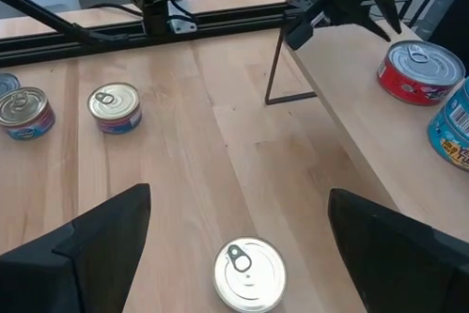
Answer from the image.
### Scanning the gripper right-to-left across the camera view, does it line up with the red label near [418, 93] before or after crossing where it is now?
before

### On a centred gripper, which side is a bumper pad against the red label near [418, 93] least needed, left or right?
left

